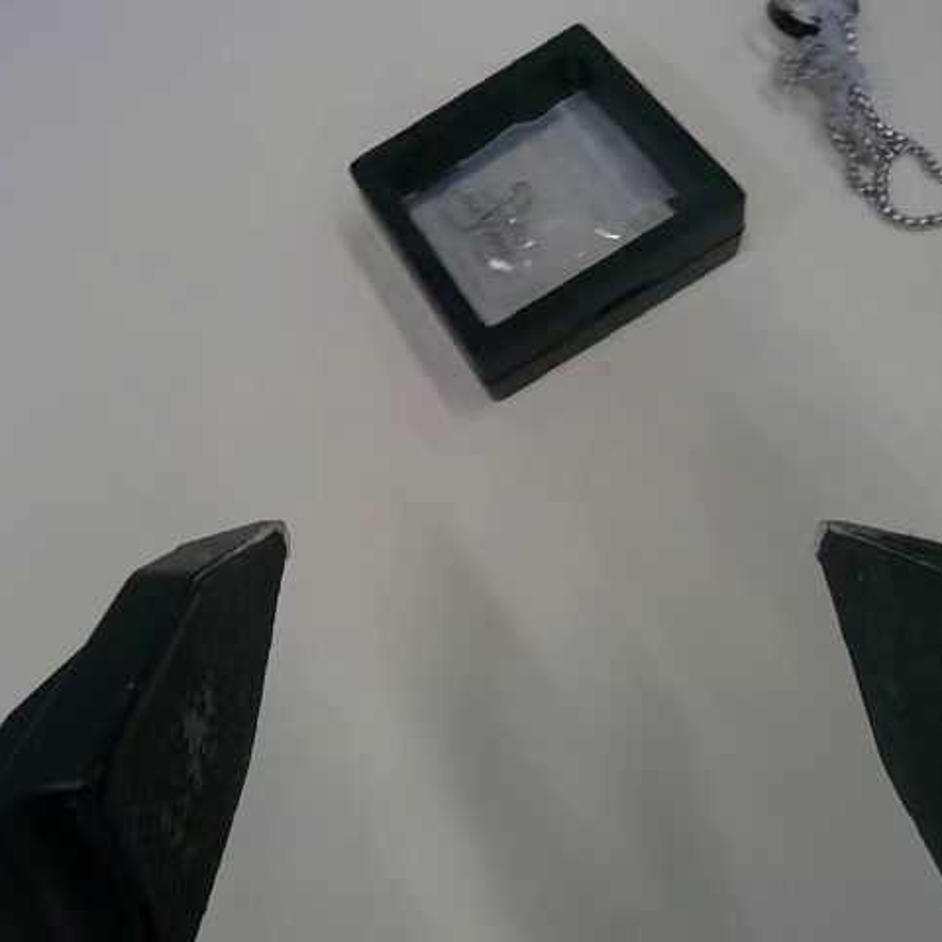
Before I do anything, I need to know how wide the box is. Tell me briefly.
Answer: roughly 69 millimetres
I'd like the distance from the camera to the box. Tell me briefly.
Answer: I'd estimate 194 millimetres.
